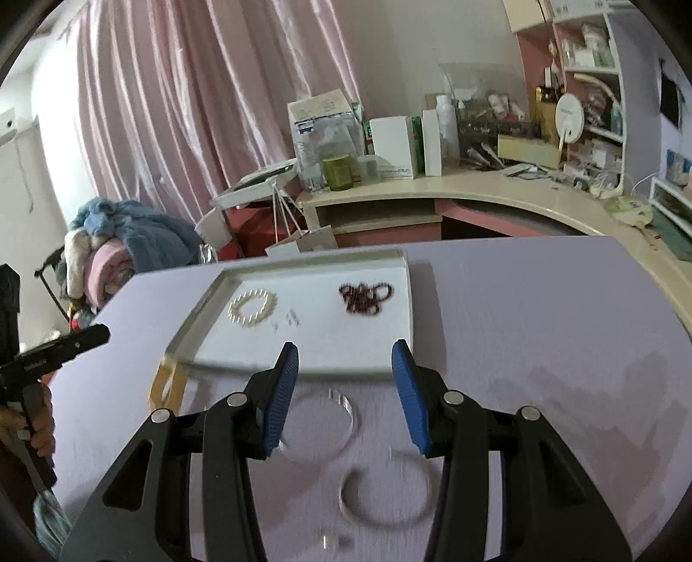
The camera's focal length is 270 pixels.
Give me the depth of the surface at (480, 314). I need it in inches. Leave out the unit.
10.5
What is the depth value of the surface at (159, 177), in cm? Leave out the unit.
106.0
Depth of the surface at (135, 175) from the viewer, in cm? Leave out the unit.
104.2
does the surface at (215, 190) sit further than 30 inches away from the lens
yep
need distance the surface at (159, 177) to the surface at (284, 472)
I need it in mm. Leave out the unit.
1447
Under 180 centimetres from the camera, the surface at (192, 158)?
yep
